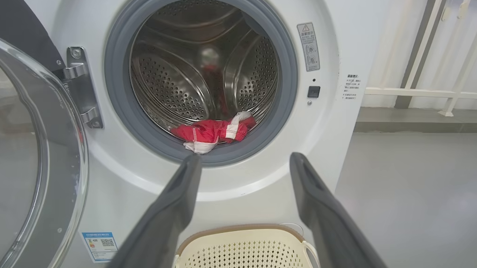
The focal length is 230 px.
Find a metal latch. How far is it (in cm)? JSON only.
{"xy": [77, 84], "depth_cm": 35.4}
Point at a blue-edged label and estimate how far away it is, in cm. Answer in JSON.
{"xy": [100, 242], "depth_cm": 52.0}
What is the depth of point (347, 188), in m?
0.871
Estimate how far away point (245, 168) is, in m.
0.492
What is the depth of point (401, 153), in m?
1.105
